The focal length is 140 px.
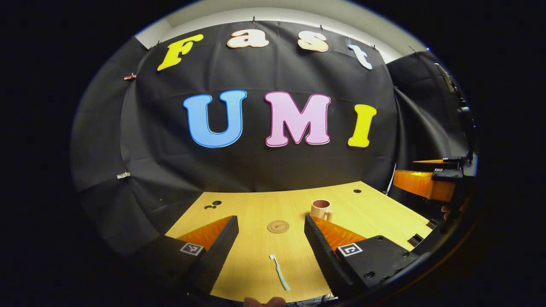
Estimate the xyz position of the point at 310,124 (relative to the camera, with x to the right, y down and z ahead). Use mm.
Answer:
(201, -197, 684)

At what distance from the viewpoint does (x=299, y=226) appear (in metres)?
0.476

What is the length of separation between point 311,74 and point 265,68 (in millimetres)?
258

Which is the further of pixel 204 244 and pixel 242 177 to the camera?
pixel 242 177

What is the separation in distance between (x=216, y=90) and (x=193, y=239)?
714 mm

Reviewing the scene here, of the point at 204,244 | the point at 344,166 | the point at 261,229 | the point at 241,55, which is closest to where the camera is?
the point at 204,244

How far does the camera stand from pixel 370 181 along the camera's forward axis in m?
0.846

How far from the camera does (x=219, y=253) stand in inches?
3.09

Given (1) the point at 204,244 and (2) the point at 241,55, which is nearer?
(1) the point at 204,244

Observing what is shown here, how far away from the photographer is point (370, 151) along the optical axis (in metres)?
0.764

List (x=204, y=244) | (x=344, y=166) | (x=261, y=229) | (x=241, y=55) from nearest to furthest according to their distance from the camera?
(x=204, y=244) → (x=261, y=229) → (x=241, y=55) → (x=344, y=166)

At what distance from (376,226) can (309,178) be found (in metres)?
0.508

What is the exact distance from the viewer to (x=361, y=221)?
1.456ft

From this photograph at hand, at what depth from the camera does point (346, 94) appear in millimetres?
644

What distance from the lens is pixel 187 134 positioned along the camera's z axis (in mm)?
624

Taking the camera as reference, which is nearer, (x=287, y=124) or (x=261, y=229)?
(x=261, y=229)

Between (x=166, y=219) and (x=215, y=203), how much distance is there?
0.392 meters

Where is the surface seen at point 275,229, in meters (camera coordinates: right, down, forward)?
(0.013, 0.322, 0.465)

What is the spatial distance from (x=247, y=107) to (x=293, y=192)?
0.602m

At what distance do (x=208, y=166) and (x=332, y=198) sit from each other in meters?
0.727

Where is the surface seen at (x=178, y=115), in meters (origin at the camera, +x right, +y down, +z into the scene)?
(-0.507, -0.253, 0.581)

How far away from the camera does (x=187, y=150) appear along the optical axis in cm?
65.6

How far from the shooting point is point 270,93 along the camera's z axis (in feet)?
2.020
